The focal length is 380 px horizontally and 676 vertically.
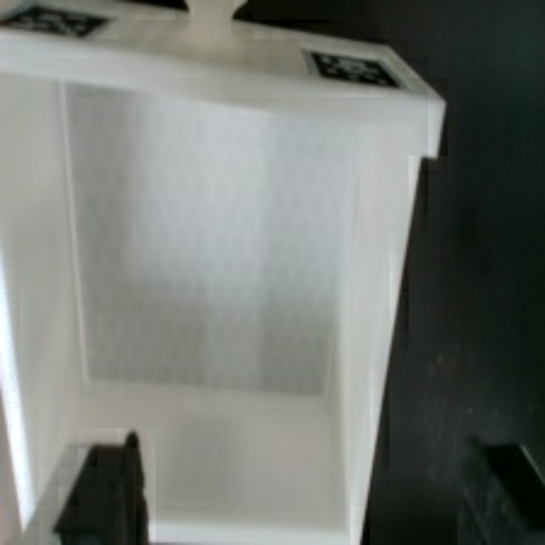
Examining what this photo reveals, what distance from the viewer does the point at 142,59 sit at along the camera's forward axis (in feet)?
0.270

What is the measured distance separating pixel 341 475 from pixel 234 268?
0.057 metres

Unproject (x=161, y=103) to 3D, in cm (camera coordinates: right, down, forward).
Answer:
(-3.8, -3.0, 12.6)

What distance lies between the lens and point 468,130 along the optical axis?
13.6 centimetres

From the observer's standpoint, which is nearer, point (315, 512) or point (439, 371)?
point (315, 512)

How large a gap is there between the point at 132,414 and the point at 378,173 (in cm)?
10.1

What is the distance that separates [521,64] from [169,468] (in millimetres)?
143

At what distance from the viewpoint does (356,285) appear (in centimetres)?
13.4

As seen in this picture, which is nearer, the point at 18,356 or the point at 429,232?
the point at 18,356

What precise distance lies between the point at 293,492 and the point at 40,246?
3.61 inches

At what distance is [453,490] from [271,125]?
0.427 feet

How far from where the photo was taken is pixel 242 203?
0.136 m

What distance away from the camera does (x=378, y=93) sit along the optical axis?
0.288 ft

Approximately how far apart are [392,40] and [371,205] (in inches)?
1.29

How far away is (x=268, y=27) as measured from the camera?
4.81 inches

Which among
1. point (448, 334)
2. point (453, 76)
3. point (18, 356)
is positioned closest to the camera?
point (18, 356)

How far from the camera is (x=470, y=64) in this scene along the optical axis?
0.130 m

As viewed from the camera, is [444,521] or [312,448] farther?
[444,521]

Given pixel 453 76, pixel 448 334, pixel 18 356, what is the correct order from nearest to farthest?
pixel 18 356, pixel 453 76, pixel 448 334

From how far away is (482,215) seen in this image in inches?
5.70

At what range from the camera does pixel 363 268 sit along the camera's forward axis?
0.125 metres

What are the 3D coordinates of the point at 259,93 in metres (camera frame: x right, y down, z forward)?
(-0.004, -0.022, 0.086)

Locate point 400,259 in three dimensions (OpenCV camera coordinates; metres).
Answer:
(0.032, -0.001, 0.100)
